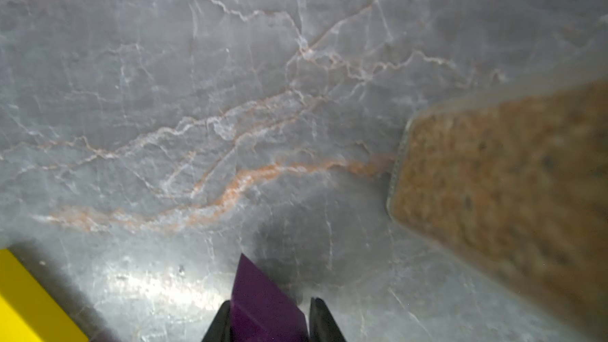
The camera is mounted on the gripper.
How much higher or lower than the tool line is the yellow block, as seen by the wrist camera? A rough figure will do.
down: 11 mm
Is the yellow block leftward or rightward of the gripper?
left
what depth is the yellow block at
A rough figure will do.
104 mm
